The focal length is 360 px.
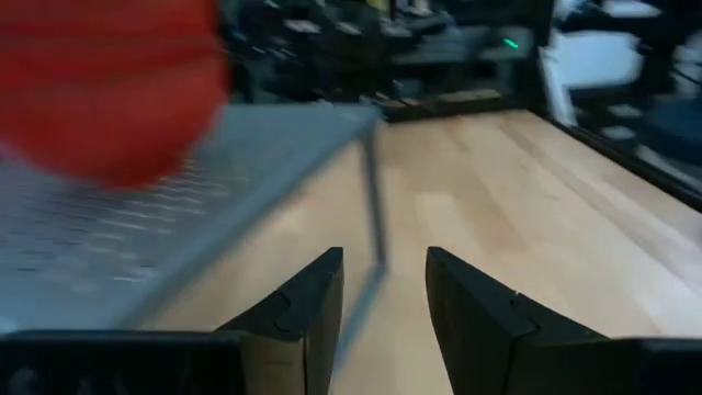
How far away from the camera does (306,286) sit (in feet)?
0.249

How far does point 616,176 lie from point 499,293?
514 mm

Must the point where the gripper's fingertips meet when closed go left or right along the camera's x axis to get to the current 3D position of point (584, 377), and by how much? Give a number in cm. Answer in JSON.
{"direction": "right", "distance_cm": 1.9}

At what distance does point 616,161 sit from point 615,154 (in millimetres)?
20

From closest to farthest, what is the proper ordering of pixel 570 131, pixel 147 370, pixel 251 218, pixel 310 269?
pixel 147 370 → pixel 310 269 → pixel 251 218 → pixel 570 131

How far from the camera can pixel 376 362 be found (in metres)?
0.257

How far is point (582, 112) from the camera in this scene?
78.7 cm

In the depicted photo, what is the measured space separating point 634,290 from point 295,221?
347 mm

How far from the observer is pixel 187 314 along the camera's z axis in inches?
12.44

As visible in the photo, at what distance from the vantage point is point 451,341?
85mm

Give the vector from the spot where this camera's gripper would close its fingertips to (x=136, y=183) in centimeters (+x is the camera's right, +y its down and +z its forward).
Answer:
(-11.6, -2.7, 6.2)

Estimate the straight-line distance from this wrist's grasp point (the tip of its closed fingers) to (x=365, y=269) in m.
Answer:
0.244

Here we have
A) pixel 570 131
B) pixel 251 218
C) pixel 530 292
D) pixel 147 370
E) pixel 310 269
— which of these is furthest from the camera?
pixel 570 131

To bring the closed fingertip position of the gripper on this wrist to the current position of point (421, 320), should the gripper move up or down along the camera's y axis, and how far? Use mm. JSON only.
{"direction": "down", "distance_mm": 79}

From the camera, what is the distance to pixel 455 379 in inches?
3.26

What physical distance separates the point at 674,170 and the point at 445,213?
31.0 centimetres

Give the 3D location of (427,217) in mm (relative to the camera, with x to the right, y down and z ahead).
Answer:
(88, 22, 429)

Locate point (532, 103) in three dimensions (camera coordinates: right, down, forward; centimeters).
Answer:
(38.3, -20.6, 75.6)

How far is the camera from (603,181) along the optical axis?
463 mm

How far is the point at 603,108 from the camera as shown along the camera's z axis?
2.586ft

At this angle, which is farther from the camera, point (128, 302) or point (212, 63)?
point (212, 63)

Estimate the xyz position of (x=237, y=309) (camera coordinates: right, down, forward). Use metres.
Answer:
(-0.103, 0.097, 0.313)

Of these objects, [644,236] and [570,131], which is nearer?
[644,236]

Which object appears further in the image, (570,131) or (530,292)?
(570,131)

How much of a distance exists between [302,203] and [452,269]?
1.315 feet

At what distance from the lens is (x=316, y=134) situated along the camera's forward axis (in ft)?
0.739

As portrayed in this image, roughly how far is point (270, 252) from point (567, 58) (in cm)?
78.2
